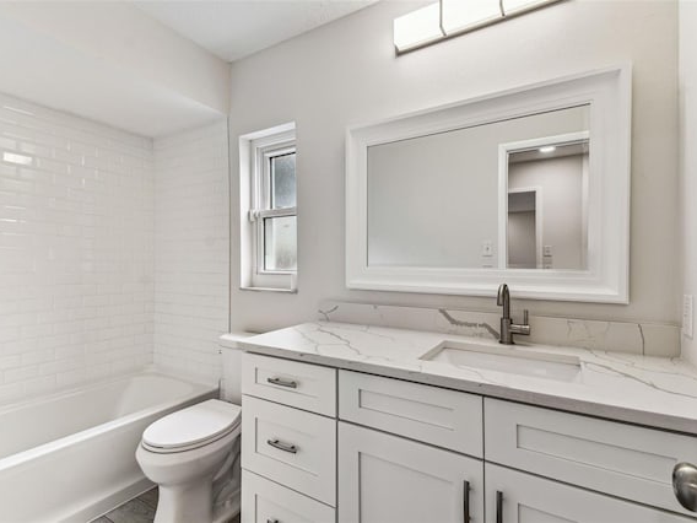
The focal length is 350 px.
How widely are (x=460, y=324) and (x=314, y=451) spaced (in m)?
0.75

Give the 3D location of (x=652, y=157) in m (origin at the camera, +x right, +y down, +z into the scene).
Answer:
(1.01, -0.34, 1.16)

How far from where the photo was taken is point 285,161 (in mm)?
2252

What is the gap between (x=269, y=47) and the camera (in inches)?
80.6

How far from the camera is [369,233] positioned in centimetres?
172

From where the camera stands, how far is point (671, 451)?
28.4 inches

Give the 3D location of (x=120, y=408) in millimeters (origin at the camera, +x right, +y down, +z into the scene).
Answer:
(-1512, 975, 2342)

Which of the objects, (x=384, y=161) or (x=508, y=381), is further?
(x=384, y=161)

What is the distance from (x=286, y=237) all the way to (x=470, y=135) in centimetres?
122

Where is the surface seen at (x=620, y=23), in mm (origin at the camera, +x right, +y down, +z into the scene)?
(937, -819, 1208)

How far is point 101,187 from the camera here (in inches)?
92.5

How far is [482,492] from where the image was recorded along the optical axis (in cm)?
91

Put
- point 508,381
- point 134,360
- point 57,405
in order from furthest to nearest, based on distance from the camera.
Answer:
1. point 134,360
2. point 57,405
3. point 508,381

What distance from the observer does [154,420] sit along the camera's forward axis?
1.91 meters

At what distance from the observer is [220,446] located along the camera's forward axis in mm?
1614

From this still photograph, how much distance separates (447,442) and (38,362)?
2.32m

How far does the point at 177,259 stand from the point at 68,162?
33.7 inches

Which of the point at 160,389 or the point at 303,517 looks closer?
the point at 303,517

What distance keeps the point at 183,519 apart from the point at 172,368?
3.83 feet

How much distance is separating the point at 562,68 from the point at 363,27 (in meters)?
0.94

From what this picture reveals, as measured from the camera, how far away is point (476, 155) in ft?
4.80

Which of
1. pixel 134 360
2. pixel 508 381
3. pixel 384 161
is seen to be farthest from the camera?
pixel 134 360

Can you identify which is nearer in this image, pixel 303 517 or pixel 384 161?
pixel 303 517
